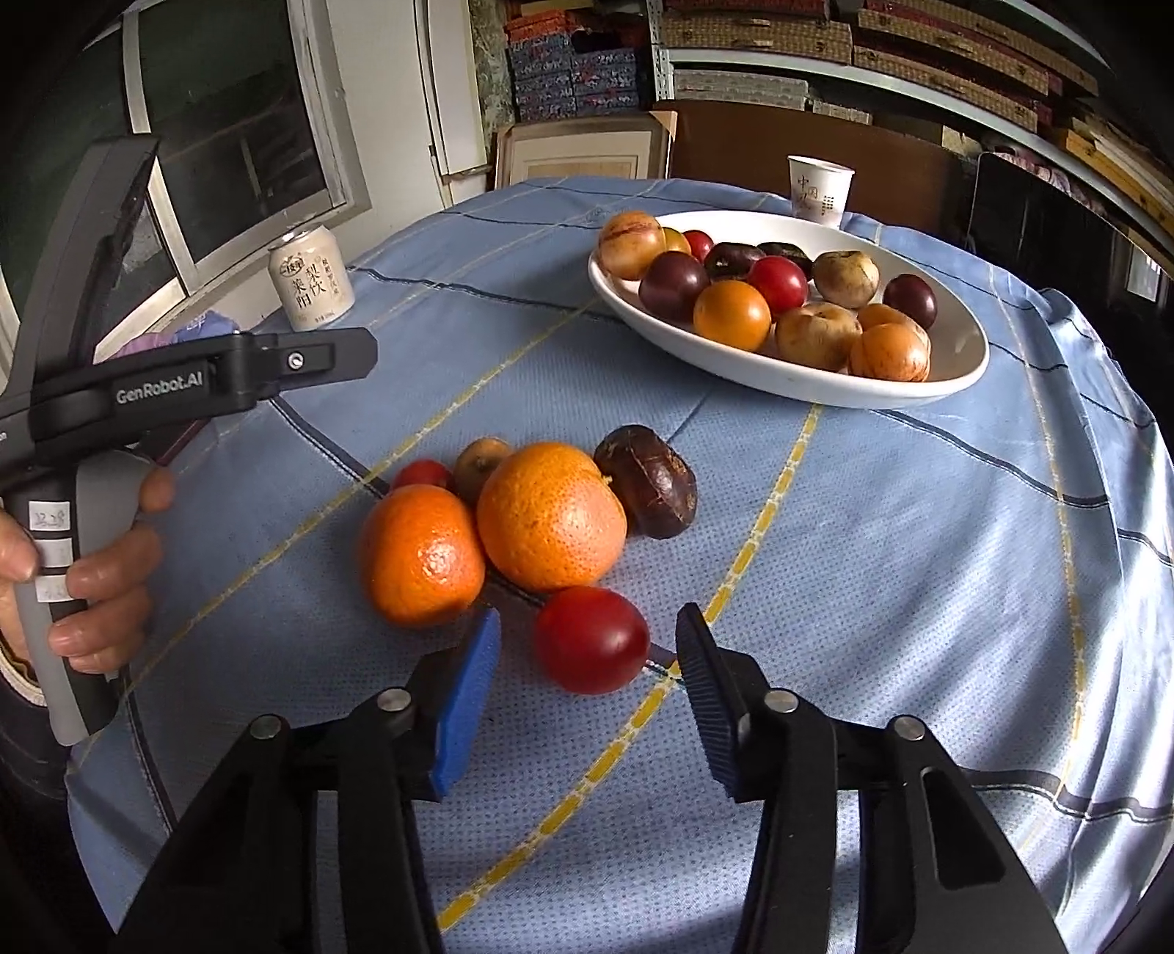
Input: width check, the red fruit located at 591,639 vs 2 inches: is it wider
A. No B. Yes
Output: A.
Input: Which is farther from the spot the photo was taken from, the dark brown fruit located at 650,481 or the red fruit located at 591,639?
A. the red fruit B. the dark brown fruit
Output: B.
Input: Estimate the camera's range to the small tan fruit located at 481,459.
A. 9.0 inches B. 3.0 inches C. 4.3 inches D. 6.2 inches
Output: D.
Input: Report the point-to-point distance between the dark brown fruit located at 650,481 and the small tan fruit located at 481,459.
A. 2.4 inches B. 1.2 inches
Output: A.
